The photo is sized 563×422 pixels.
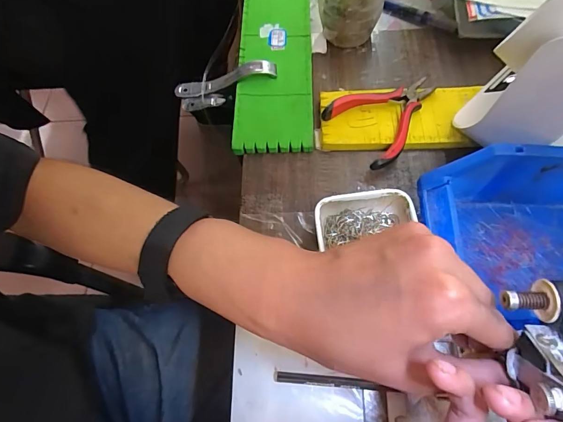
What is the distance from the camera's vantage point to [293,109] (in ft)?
1.247

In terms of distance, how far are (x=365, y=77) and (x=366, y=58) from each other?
0.030m

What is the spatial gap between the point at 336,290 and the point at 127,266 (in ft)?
0.497

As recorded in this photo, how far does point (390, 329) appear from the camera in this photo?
166 millimetres

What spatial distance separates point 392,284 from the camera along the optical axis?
168mm

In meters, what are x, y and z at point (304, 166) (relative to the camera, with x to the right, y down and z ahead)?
(0.023, -0.044, 0.359)

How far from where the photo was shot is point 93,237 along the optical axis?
256mm

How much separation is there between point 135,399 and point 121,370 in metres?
0.034

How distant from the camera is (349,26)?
1.285 feet

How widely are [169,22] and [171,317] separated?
506 millimetres

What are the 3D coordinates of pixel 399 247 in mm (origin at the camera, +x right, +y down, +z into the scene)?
(57, 18, 177)

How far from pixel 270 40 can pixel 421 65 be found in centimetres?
17.5

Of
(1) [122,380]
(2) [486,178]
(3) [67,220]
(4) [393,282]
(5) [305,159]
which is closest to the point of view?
(4) [393,282]

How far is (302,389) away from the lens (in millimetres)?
277

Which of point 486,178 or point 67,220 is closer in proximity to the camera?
point 67,220

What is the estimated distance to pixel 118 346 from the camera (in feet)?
1.344

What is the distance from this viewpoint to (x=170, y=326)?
0.434m

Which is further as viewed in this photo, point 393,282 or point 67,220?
point 67,220

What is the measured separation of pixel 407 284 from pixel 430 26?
383 mm

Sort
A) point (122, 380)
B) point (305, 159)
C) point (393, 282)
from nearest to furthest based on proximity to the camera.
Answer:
point (393, 282) < point (305, 159) < point (122, 380)

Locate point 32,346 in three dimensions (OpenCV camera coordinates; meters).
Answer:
(-0.202, 0.110, 0.297)

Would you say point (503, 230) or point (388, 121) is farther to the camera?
point (388, 121)

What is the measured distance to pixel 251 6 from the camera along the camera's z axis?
46.3 cm
